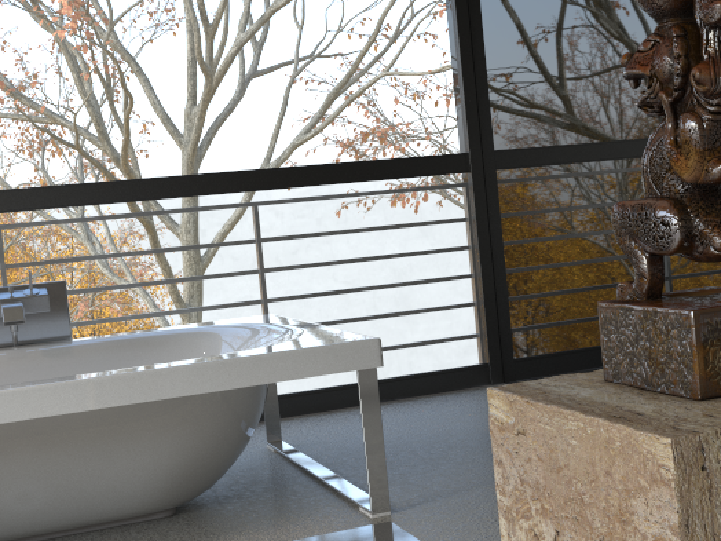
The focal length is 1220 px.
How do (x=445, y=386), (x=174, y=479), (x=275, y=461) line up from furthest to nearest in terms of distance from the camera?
1. (x=445, y=386)
2. (x=275, y=461)
3. (x=174, y=479)

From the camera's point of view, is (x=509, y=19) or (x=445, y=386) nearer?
(x=509, y=19)

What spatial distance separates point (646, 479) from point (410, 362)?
6518 mm

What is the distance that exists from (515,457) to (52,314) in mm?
3685

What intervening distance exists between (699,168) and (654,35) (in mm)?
128

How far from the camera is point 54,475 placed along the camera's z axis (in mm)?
3503

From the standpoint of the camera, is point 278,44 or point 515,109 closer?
point 515,109

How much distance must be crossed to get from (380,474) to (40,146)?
63.1 feet

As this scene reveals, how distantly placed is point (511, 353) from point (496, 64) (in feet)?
4.28

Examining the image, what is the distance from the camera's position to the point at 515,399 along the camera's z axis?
3.52 ft

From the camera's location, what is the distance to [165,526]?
368 centimetres

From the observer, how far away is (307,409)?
5.40 meters

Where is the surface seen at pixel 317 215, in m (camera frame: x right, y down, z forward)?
(-0.25, -0.32, 7.22)

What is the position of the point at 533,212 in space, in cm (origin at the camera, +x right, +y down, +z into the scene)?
(73, -25, 514)

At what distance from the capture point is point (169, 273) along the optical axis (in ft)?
60.1

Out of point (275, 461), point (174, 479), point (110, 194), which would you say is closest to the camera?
point (174, 479)

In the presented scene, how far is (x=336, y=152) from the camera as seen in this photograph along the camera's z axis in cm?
729

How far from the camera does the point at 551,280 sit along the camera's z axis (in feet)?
16.6

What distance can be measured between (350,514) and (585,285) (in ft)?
5.36

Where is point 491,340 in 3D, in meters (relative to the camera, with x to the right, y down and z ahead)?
(0.61, 0.32, 5.63)

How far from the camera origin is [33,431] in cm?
342

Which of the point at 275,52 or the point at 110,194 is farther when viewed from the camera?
the point at 275,52

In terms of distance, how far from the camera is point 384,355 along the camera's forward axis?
730 centimetres
